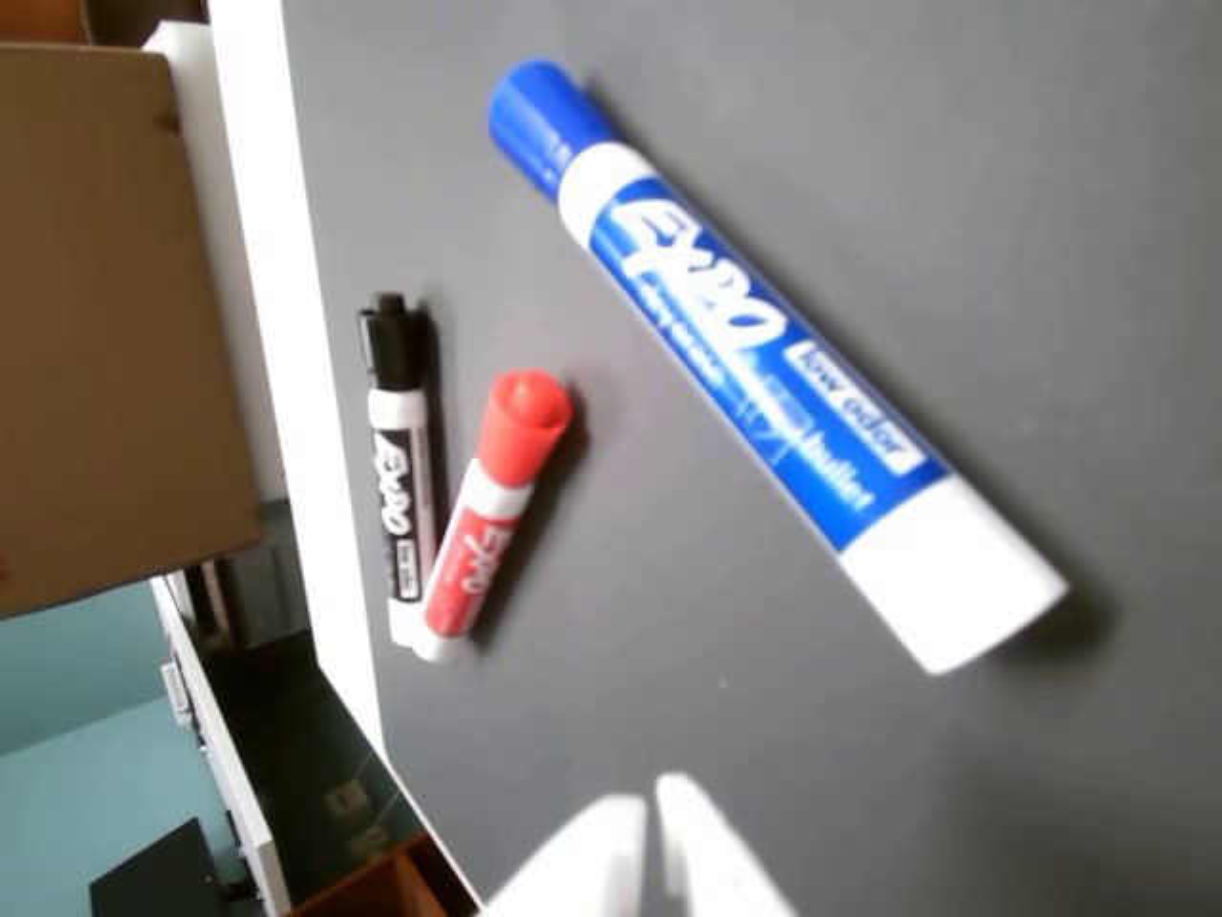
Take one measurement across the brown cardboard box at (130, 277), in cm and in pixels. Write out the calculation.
True size ≈ 44.8 cm
Endpoints: (130, 50), (130, 581)
Size in pixels = 581 - 50 = 531 px
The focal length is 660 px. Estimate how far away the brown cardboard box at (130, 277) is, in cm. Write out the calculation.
Depth = focal length × true size / size in pixels = 660 × 44.8 / 531 = 55.7 cm
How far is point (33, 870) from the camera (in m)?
2.234
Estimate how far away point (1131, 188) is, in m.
0.070
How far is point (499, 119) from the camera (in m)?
0.128
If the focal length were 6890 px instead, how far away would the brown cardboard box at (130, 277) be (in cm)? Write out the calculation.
Depth = focal length × true size / size in pixels = 6890 × 44.8 / 531 = 581.3 cm
